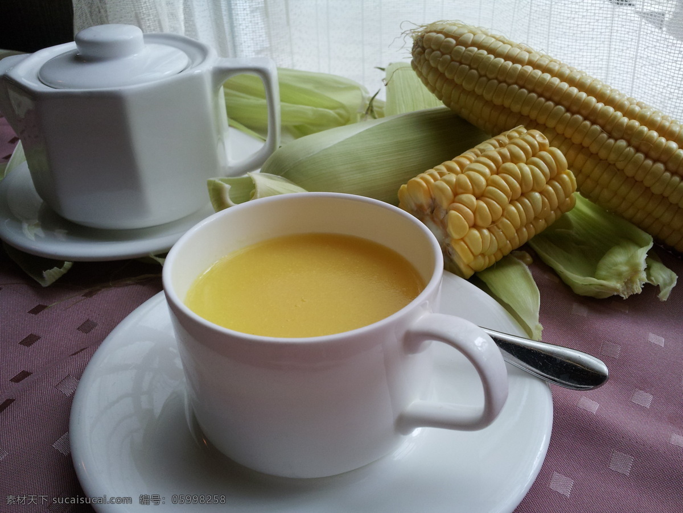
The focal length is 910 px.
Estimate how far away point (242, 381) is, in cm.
27.2
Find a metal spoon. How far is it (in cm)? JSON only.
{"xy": [551, 362], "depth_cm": 31.3}
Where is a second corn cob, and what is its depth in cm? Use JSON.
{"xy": [491, 197], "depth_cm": 37.6}
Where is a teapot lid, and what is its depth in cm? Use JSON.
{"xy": [112, 59], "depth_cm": 39.8}
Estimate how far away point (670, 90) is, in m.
0.474
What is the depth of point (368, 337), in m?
0.265
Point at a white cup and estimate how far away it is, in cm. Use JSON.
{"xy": [330, 369], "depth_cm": 26.6}
